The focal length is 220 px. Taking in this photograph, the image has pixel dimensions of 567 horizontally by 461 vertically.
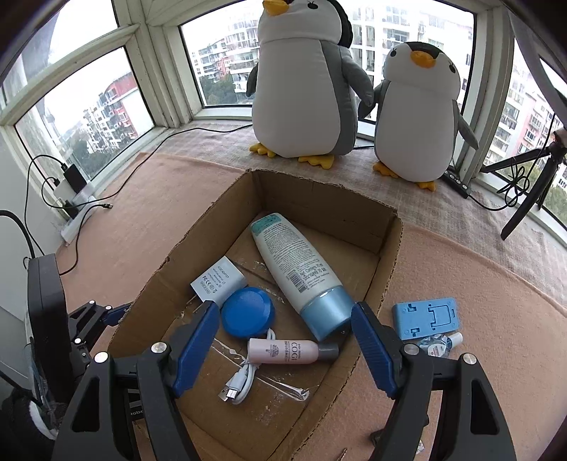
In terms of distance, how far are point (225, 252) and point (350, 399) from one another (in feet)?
0.65

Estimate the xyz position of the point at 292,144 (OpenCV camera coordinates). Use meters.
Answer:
(0.012, -0.155, 0.307)

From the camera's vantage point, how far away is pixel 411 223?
24.0 cm

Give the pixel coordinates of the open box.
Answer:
(386, 248)

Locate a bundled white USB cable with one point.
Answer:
[241,382]

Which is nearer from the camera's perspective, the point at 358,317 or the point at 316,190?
the point at 358,317

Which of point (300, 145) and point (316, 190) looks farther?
point (300, 145)

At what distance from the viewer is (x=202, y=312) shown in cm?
9.5

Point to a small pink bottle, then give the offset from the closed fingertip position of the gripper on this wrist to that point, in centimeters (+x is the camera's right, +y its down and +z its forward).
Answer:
(284, 351), offset (-0.2, 4.2, 2.2)

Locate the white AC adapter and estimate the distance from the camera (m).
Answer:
(217,280), 0.196 m

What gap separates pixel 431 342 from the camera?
148mm

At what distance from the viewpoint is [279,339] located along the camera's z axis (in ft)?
0.60

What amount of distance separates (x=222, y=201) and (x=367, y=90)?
0.24 meters

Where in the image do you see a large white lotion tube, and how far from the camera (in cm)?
(294, 270), 18.3 cm

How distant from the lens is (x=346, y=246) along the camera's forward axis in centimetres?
22.5

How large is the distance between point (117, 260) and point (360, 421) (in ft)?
1.21

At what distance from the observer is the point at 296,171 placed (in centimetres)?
31.9

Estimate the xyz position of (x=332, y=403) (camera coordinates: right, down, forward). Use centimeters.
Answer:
(2.8, 9.0, 9.9)

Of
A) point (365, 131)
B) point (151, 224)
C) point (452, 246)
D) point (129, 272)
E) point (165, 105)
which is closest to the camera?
point (452, 246)

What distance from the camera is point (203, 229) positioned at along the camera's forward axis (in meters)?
0.20

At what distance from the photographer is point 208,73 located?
0.41 metres

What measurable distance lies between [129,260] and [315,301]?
0.879 feet

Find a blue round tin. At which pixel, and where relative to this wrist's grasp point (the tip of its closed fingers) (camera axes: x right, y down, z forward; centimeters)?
[248, 311], offset (-3.2, 2.0, 5.1)
